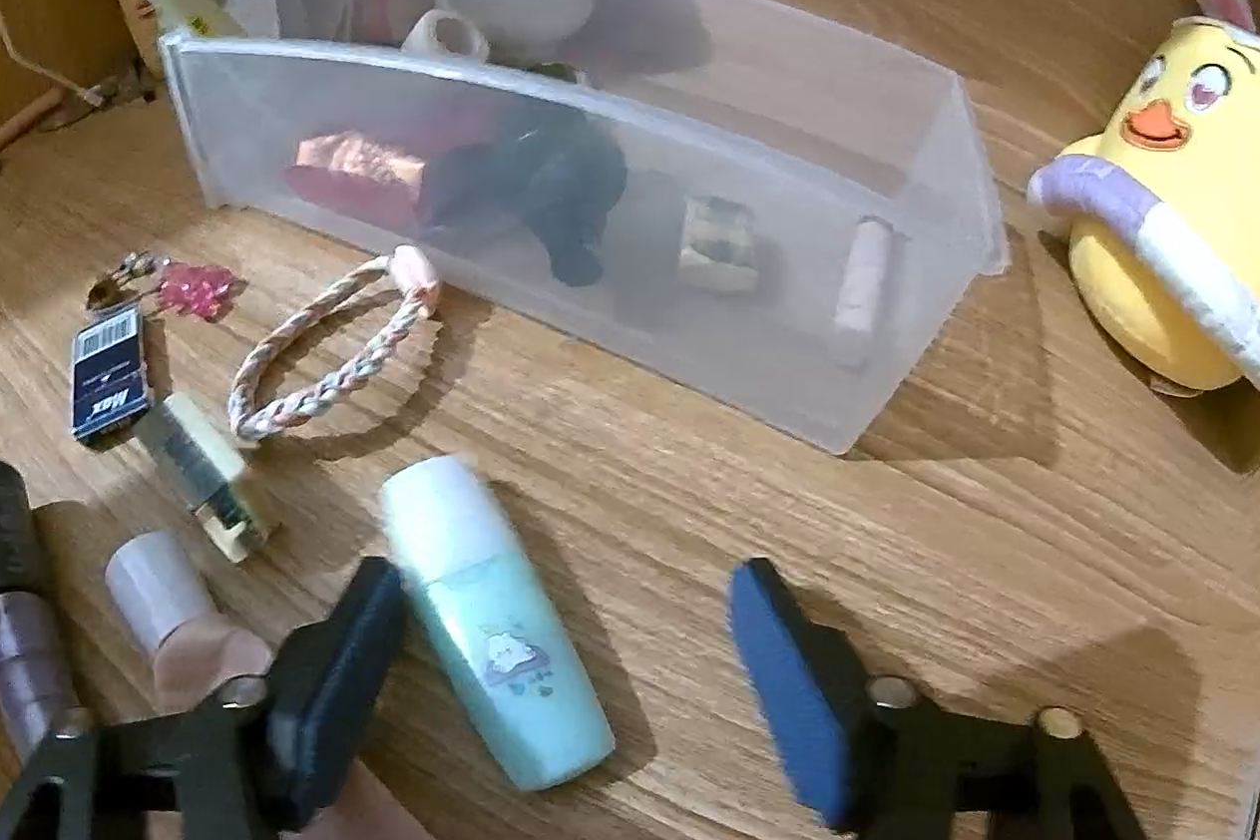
**Question:** The pale turquoise bottle near (521,679) from the pink charm near (194,287), distance? Tell me briefly.
**Answer:** About 0.167 metres.

**Question:** Can I get the width of the pale turquoise bottle? Tell me briefly.
**Answer:** Somewhere near 0.023 metres.

**Question:** Seen from the camera, which is farther off, the pink charm near (194,287) or the pale turquoise bottle? Tell me briefly.
**Answer:** I think the pink charm.

